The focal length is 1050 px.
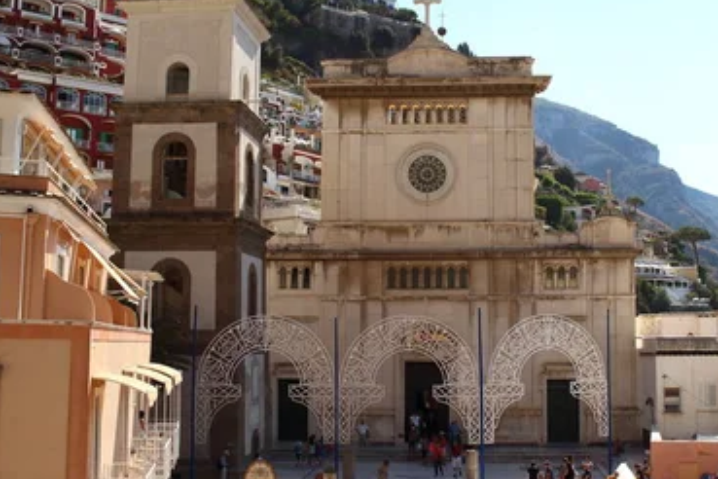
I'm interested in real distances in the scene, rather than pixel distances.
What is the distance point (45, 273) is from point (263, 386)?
59.7 feet

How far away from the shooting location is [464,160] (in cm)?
3699

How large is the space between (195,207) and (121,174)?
2.43 m

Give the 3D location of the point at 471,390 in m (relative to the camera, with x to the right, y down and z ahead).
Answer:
(3.03, 4.04, 28.14)

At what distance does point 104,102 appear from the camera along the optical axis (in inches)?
2918

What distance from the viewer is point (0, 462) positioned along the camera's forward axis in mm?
13851

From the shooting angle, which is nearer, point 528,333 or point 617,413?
point 528,333

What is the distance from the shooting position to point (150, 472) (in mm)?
17219

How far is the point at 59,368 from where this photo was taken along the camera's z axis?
14.2 m

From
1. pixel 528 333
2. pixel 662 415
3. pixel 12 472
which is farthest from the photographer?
pixel 662 415

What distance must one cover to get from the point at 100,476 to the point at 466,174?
2306cm

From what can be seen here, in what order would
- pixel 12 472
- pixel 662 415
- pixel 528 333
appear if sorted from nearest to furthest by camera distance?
pixel 12 472 → pixel 528 333 → pixel 662 415

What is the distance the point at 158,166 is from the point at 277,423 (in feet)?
34.2

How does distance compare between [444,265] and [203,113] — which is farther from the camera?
[444,265]

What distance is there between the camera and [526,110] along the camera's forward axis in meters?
36.9

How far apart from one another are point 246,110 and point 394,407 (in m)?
11.7

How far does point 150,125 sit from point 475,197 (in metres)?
12.0

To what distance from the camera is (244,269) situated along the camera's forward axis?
3098 centimetres

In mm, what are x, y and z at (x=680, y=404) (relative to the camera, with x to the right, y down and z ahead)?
(10075, 5166, 32574)

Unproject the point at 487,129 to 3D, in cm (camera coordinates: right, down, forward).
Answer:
(455, -390, 3705)

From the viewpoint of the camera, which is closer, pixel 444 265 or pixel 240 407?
pixel 240 407

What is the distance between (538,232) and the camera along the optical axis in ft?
119

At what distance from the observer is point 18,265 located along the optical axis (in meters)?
16.3
